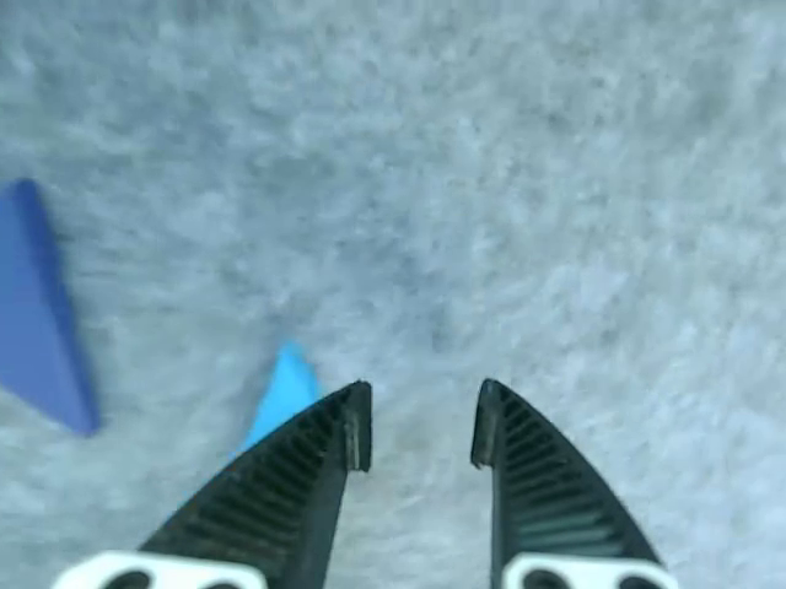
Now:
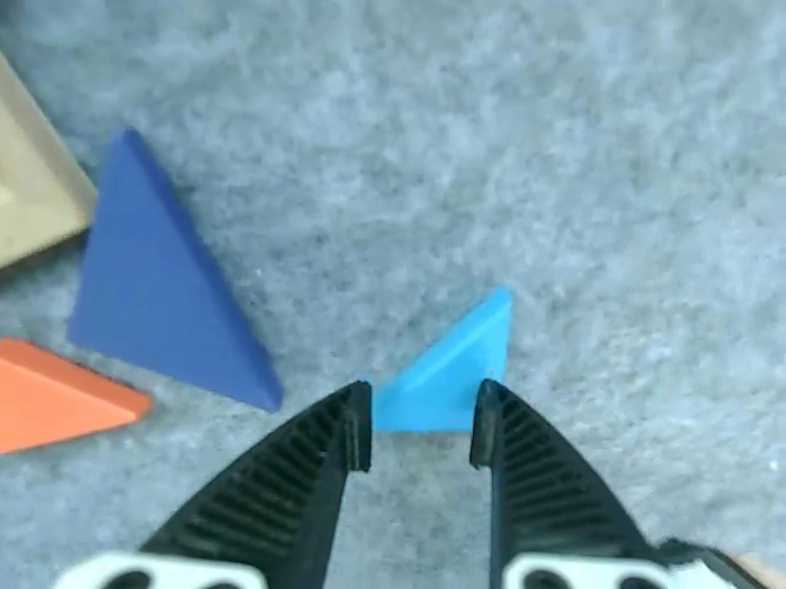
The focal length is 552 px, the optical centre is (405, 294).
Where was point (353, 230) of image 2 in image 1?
[197, 312]
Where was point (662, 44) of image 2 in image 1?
[468, 256]
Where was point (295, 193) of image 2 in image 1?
[155, 269]
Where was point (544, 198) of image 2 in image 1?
[359, 336]
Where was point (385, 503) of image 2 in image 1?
hidden
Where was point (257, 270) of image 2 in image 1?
[105, 318]
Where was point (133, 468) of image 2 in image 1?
out of view
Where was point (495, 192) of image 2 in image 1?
[321, 319]
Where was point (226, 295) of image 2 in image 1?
[69, 332]
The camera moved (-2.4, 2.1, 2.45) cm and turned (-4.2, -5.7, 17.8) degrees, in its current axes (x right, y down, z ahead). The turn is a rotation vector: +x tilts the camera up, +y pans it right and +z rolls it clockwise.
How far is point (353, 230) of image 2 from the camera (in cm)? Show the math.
Match in image 1: (197, 312)
Lens distortion: small
Corrected for the turn = (197, 312) rotated by (4.2, 5.7, -17.8) degrees = (266, 325)
Disparity in y = 325 − 230 = 95 px
Pixels from centre = 325 − 294 = 31 px
Depth = (focal length × move down − pixels from centre × move ahead) ÷ disparity = (552 × 2.1 − 31 × 2.45) ÷ 95 = (1159.2 − 75.95) ÷ 95 = 1083.25 ÷ 95 = 11.4 cm
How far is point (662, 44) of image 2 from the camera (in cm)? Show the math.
Match in image 1: (468, 256)
Lens distortion: small
Corrected for the turn = (468, 256) rotated by (4.2, 5.7, -17.8) degrees = (503, 188)
Disparity in x = 503 − 662 = -159 px
Pixels from centre = 503 − 405 = 98 px
Depth = (focal length × move right − pixels from centre × move ahead) ÷ disparity = (552 × (-2.4) − 98 × 2.45) ÷ (-159) = (-1324.8 − 240.1) ÷ (-159) = -1564.9 ÷ (-159) = 9.8 cm
